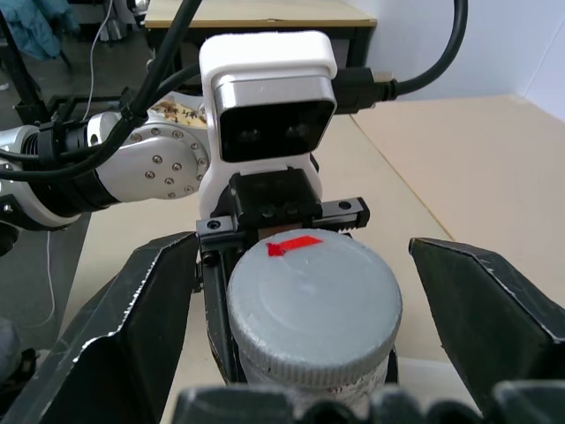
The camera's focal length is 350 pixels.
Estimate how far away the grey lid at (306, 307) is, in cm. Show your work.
Actual span ≈ 4.6 cm
Edge pixels: (229, 307), (401, 307)
Apparent span = 401 − 229 = 172 px
Depth = focal length × actual span ÷ apparent span = 350 × 4.6 ÷ 172 = 9.4 cm
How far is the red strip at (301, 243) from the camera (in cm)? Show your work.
Actual span ≈ 1.8 cm
Edge pixels: (267, 250), (321, 240)
Apparent span = √((321 − 267)² + (250 − 240)²) = 55 px
Depth = focal length × actual span ÷ apparent span = 350 × 1.8 ÷ 55 = 11.5 cm
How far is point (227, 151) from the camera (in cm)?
13.6
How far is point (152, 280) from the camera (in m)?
0.07
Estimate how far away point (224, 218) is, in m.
0.15
